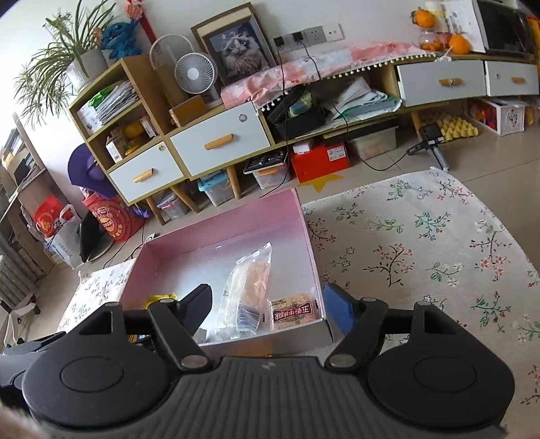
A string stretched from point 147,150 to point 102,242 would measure eighty-six centimetres.
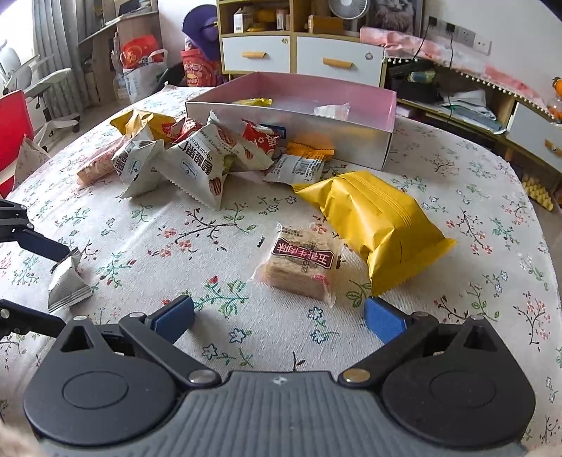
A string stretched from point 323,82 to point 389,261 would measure thirty-six centimetres.
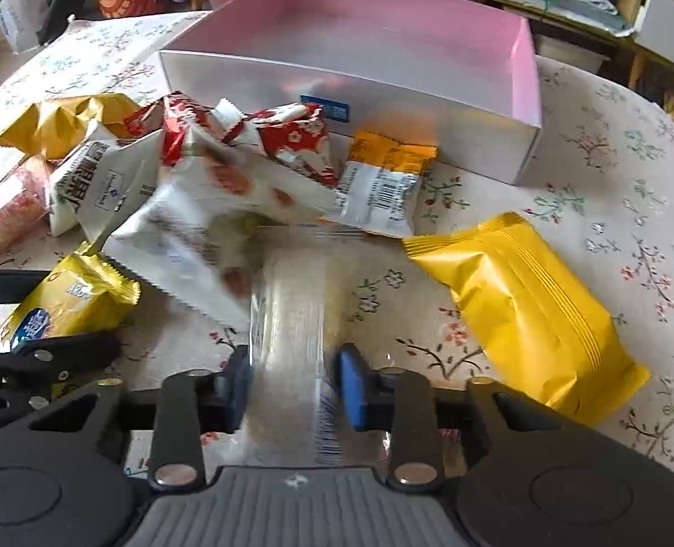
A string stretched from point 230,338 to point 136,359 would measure five centimetres.
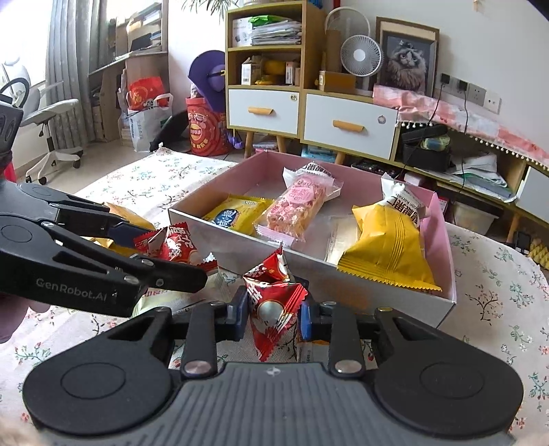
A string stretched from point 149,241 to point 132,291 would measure eight centimetres.
